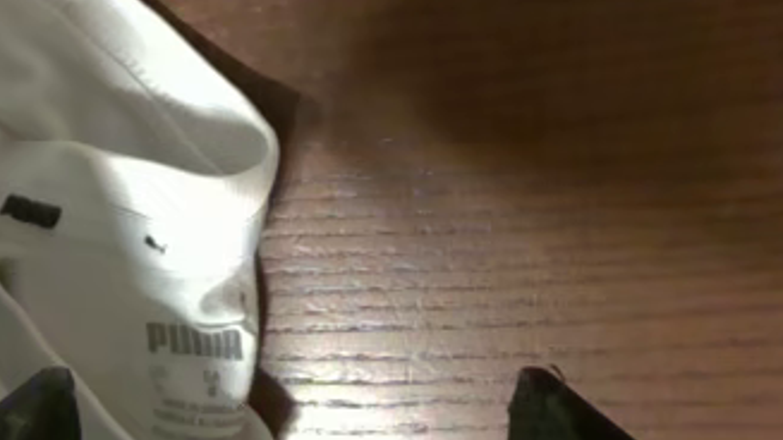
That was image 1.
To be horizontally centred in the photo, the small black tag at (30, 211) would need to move right.
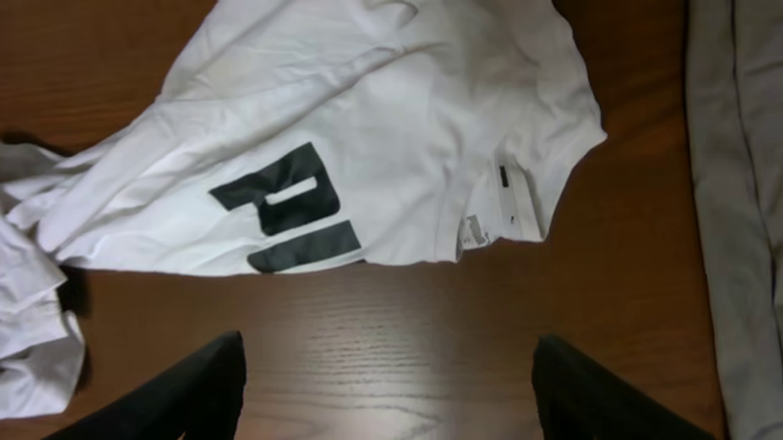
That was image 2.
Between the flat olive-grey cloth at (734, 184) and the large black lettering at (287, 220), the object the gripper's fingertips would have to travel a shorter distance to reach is the large black lettering.
